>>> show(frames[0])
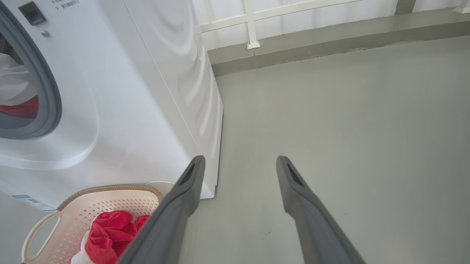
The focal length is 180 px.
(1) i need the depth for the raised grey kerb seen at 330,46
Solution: The depth is 92.4 cm.
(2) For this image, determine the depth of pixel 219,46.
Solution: Close to 117.9 cm.
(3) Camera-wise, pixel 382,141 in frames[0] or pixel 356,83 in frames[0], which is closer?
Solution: It's pixel 382,141 in frames[0].
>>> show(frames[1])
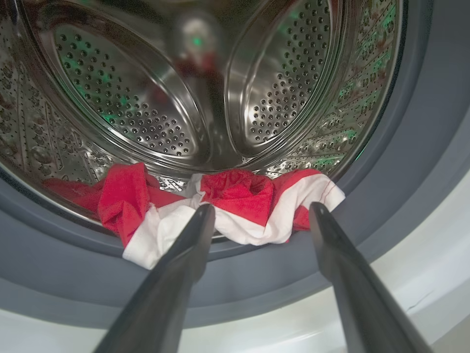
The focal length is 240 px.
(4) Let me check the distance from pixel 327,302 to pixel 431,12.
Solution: Around 20.0 cm.
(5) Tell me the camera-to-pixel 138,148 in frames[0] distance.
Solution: Approximately 33.8 cm.
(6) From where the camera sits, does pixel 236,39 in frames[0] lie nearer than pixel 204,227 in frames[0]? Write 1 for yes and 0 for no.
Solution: 0
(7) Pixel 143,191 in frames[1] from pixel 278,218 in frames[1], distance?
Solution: 10.6 cm
